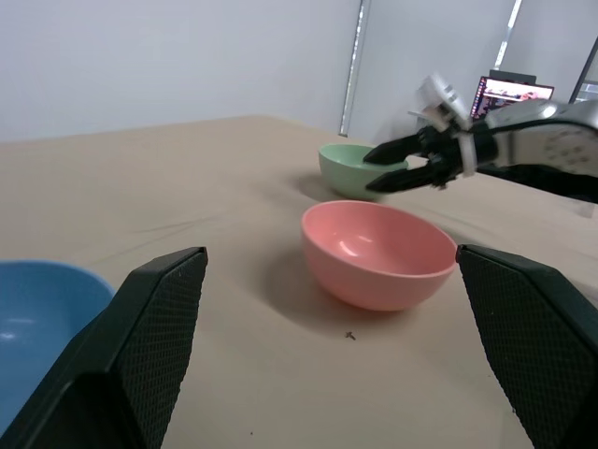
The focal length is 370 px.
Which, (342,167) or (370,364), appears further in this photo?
(342,167)

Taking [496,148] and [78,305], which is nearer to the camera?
[78,305]

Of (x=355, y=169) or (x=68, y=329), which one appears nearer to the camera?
(x=68, y=329)

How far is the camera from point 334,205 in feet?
1.173

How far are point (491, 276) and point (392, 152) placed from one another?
384 millimetres

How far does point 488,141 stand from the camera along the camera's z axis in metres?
0.378

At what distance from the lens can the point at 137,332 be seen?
2.43 inches

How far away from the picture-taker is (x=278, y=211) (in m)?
0.448

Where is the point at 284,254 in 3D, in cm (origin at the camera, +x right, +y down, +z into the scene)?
(-1.4, 2.8, 35.9)

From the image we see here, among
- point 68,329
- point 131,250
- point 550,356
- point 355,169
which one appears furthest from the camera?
point 355,169

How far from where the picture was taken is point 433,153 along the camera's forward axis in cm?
40.0

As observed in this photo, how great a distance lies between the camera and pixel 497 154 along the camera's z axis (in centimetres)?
38.4

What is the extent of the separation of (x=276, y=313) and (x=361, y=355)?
0.070 m

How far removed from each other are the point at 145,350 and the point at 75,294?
18.7cm

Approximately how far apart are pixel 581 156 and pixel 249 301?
33.9cm

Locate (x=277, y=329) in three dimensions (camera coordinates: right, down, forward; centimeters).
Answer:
(-1.5, 7.5, 26.6)

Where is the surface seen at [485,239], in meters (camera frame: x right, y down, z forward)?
(0.226, 0.017, 0.445)

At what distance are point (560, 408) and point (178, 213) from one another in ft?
1.314

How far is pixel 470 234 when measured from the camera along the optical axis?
1.494ft

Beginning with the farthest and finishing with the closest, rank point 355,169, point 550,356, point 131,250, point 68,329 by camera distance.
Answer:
point 355,169, point 131,250, point 68,329, point 550,356

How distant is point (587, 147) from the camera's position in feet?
1.119

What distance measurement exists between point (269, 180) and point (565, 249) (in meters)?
0.401

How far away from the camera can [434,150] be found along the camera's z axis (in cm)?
39.8
